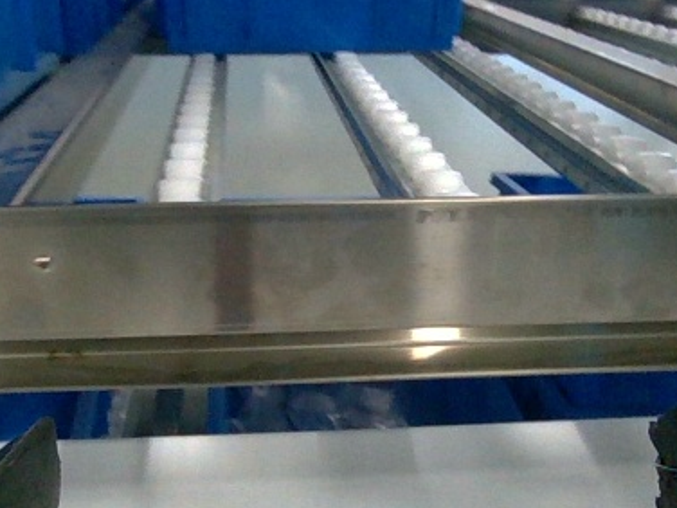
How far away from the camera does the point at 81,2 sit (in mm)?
723

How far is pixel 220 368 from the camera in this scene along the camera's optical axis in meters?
0.355

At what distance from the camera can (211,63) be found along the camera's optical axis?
757 millimetres

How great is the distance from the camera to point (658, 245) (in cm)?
34.7

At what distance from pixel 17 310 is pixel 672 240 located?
0.300m

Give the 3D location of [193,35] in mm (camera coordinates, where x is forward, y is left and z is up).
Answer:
(784, 156, 233)

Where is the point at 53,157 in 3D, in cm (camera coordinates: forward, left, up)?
(37.4, 14.9, 5.0)

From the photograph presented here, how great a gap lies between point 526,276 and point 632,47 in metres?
0.903

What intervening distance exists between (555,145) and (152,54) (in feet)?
1.394

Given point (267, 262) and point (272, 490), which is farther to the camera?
point (272, 490)

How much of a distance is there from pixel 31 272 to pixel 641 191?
34.3 cm

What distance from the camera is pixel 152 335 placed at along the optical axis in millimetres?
334

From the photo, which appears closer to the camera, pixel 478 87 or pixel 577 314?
pixel 577 314

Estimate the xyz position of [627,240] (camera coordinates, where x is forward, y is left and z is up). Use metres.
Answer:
(0.343, -0.131, 0.006)

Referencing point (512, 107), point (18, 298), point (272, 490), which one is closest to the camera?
point (18, 298)

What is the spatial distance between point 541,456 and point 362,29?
0.531 meters

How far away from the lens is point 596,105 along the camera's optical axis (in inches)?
26.15

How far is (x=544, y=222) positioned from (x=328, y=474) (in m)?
0.186

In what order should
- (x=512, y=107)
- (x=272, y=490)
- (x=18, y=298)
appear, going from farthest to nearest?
(x=512, y=107) > (x=272, y=490) > (x=18, y=298)

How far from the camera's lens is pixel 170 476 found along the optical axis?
0.400m

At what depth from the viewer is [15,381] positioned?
341mm

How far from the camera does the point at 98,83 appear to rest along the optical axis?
534mm

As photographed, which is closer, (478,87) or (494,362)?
(494,362)
